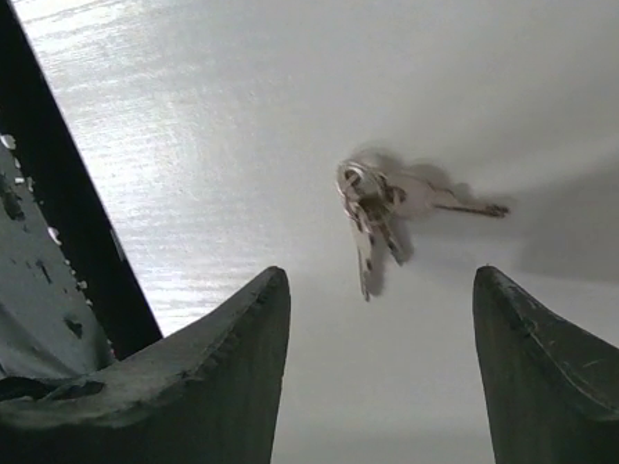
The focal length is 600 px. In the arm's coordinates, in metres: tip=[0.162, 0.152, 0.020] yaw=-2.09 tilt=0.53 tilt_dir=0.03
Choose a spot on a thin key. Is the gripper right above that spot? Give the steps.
Thin key: pixel (414, 195)
Going straight down, the gripper lands at: (396, 247)
Gap right in the image ≈ 0.005 m
Gap up in the image ≈ 0.017 m
Image right, in the arm's axes = (cos(yaw), sin(yaw)) = (cos(-2.09), sin(-2.09)) = (-0.496, -0.868)
Image up, in the arm's axes = (-sin(yaw), cos(yaw)) = (0.868, -0.496)
Move = gap right * image right + gap up * image up = 0.005 * (-0.496, -0.868) + 0.017 * (0.868, -0.496) = (0.012, -0.013) m
Goal = tip + move = (0.162, 0.152) + (0.012, -0.013) = (0.174, 0.139) m
Distance to move = sqrt(0.012^2 + (-0.013)^2) = 0.018 m
Lined up (within 0.02 m)? 0.018 < 0.02, so yes
